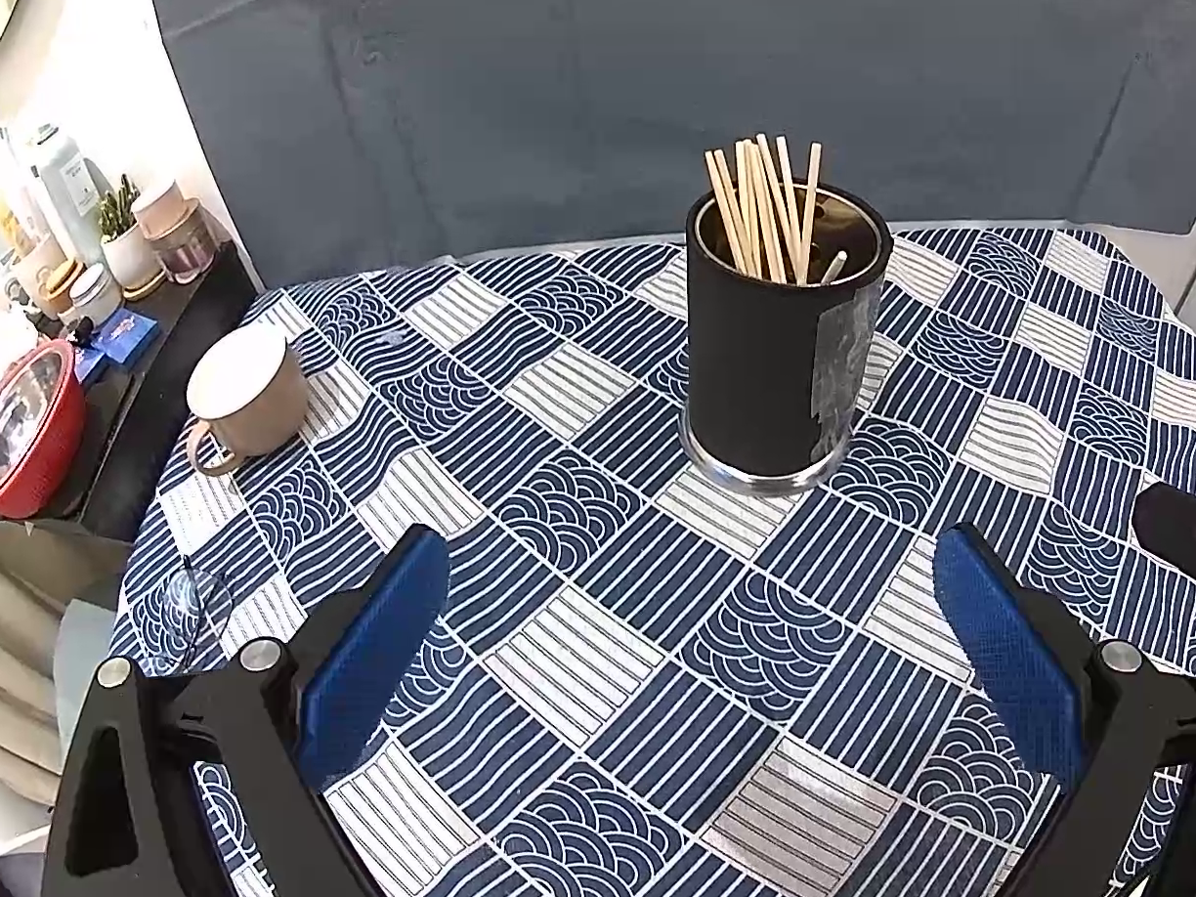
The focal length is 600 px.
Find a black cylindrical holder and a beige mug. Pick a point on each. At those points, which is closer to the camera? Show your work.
Black cylindrical holder: at (779, 356), depth ≈ 29.5 cm
Beige mug: at (247, 396), depth ≈ 34.7 cm
Depths: 29.5 < 34.7
Closer: black cylindrical holder
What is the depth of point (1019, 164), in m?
0.53
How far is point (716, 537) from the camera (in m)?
0.35
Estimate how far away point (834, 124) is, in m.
0.49
